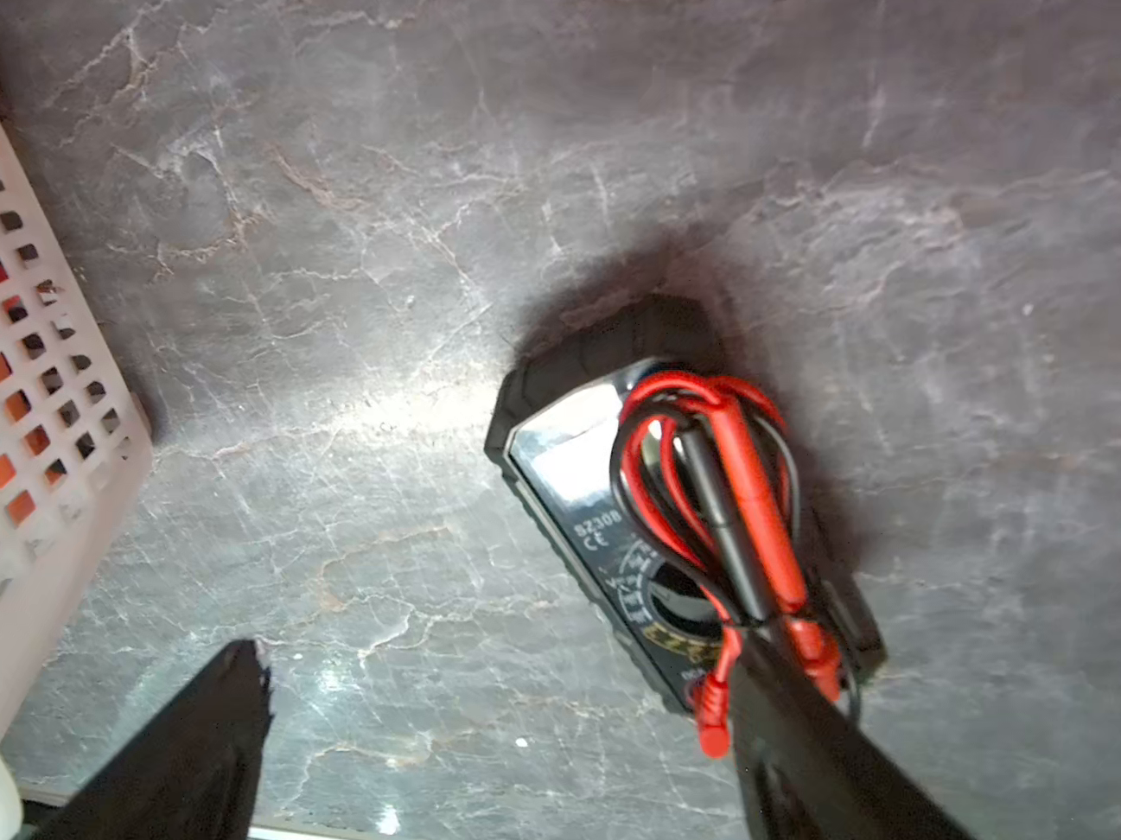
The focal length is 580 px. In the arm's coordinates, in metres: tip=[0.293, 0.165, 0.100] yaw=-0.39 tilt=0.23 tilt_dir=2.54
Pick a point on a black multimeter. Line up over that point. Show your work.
Black multimeter: at (576, 479)
Where the gripper would land: (546, 459)
Gap right in the picture ~ 0.008 m
Gap up in the picture ~ -0.004 m
Picture right, in the arm's axes = (cos(yaw), sin(yaw)) = (cos(-0.39), sin(-0.39)) = (0.925, -0.380)
Picture up, in the arm's axes = (-sin(yaw), cos(yaw)) = (0.380, 0.925)
Move = gap right * picture right + gap up * picture up = 0.008 * (0.925, -0.380) + (-0.004) * (0.380, 0.925) = (0.006, -0.007) m
Target = tip + move = (0.293, 0.165) + (0.006, -0.007) = (0.299, 0.158) m
Length of the move = sqrt(0.006**2 + (-0.007)**2) = 0.009 m
Lined up to begin with (within 0.02 m)? 0.009 < 0.02, so yes
